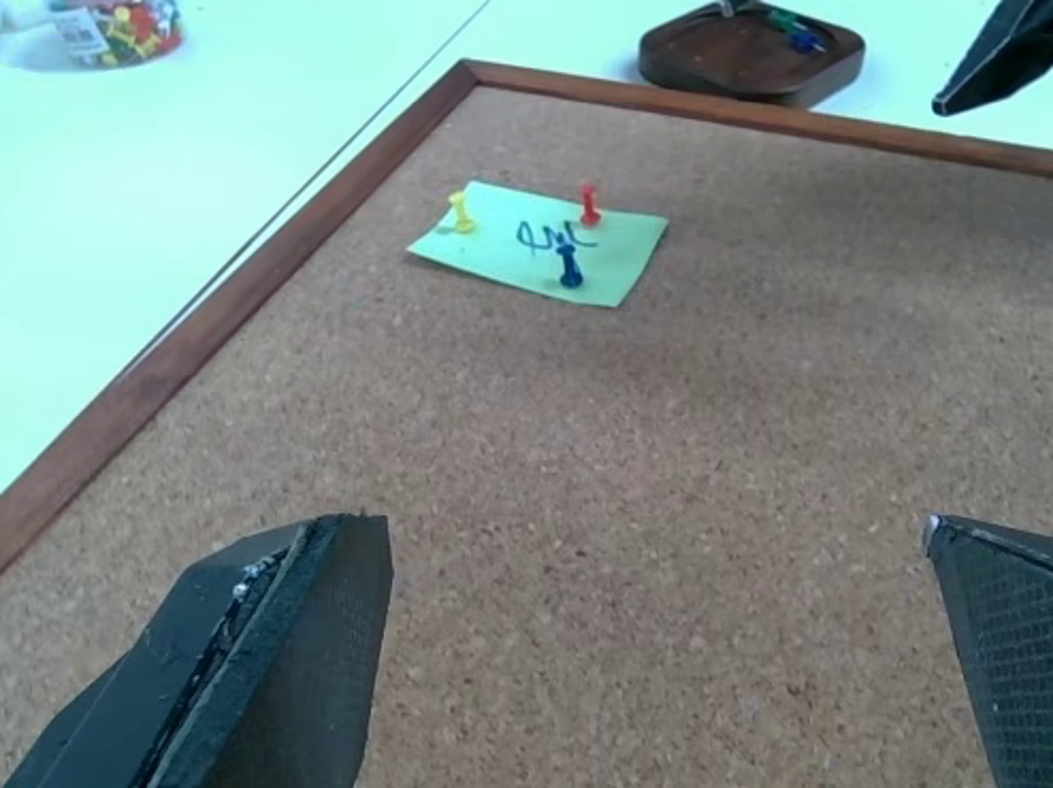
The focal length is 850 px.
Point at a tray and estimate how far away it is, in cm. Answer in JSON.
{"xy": [753, 47], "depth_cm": 39.6}
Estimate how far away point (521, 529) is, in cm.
21.4
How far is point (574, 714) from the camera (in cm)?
18.0
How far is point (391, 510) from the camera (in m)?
0.218
